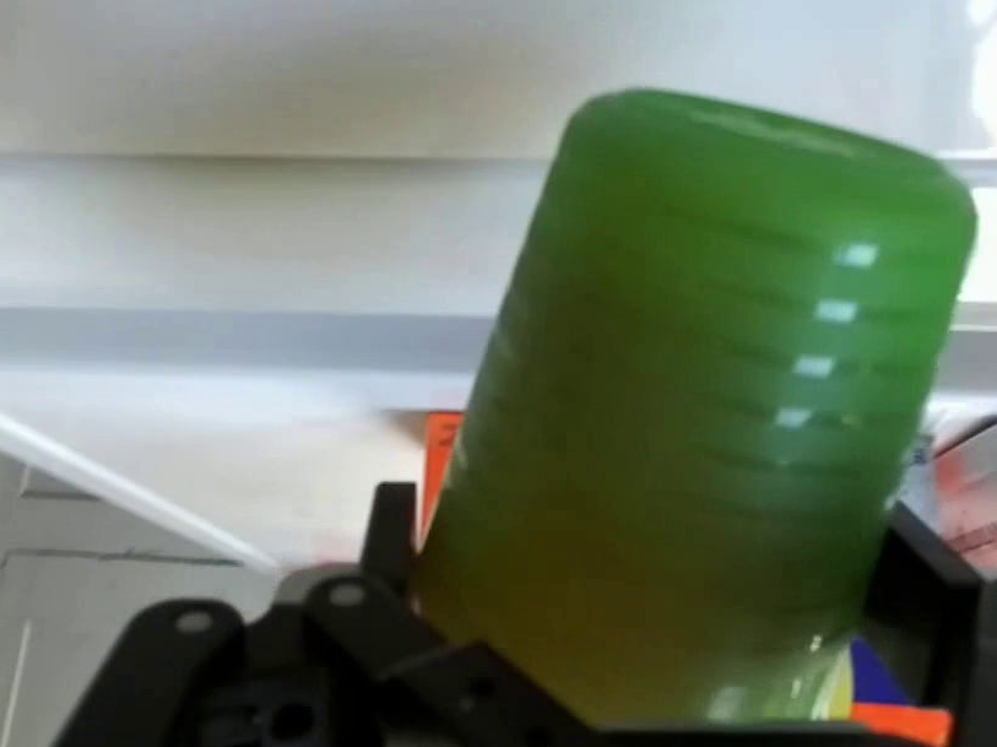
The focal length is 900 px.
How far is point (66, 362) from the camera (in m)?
0.389
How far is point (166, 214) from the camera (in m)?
0.256
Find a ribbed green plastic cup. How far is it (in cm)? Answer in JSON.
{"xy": [708, 374], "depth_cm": 12.3}
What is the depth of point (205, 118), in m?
0.210
